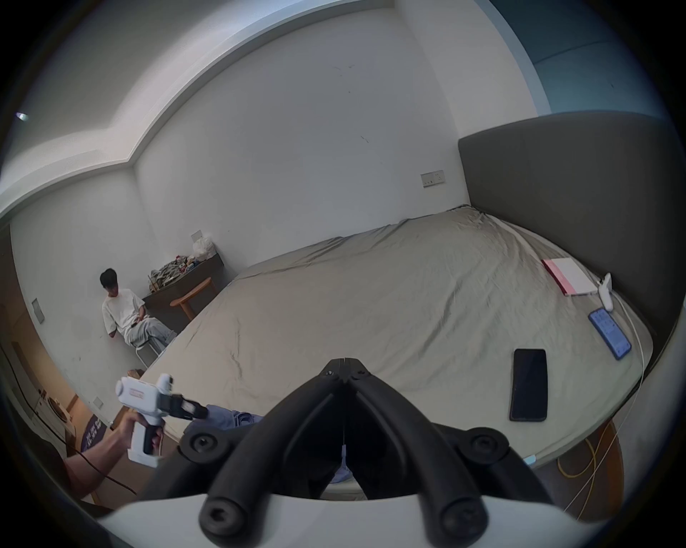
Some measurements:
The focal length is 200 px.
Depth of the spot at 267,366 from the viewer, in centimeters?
About 54.1 cm.

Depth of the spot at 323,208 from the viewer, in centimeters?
About 148.0 cm.

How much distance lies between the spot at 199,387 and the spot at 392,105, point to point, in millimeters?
About 1871 mm.

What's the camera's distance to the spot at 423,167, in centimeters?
About 124.7 cm.

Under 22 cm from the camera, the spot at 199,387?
No.

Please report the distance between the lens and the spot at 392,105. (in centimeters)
About 106.5 cm.

